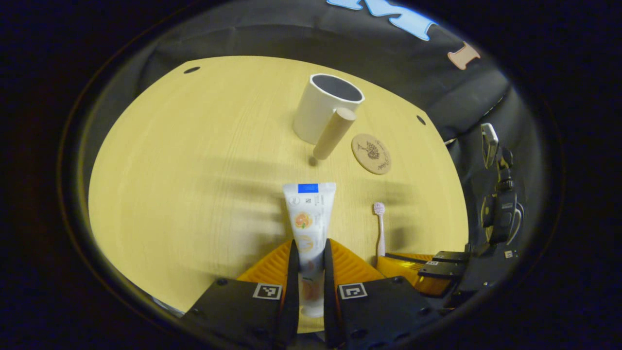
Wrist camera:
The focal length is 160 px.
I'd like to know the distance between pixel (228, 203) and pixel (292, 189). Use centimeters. ~10.0 centimeters
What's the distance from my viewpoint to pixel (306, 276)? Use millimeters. The camera is 114 millimeters from pixel (306, 276).
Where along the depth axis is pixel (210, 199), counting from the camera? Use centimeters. Maybe 16.8 centimeters.
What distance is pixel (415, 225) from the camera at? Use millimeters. Pixel (415, 225) sits about 253 millimeters away.
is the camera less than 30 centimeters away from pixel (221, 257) Yes
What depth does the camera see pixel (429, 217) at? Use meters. Close to 0.279 meters.
